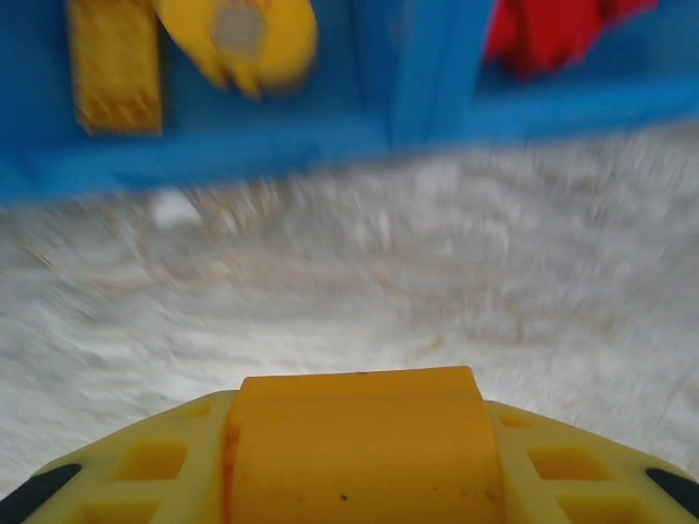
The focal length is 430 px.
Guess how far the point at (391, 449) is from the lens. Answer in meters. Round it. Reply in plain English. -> From the viewpoint of this photo, the point at (391, 449) is 0.06 meters away.
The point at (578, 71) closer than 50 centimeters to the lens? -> yes
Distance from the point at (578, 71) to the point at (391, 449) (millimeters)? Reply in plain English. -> The vector from the point at (391, 449) to the point at (578, 71) has a length of 226 millimeters.
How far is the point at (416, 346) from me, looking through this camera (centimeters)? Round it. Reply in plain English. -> The camera sees the point at (416, 346) at a depth of 23 centimeters.
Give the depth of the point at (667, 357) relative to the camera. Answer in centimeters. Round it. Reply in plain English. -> Along the camera's viewing axis, the point at (667, 357) is 24 centimeters out.
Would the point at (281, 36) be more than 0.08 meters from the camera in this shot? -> yes
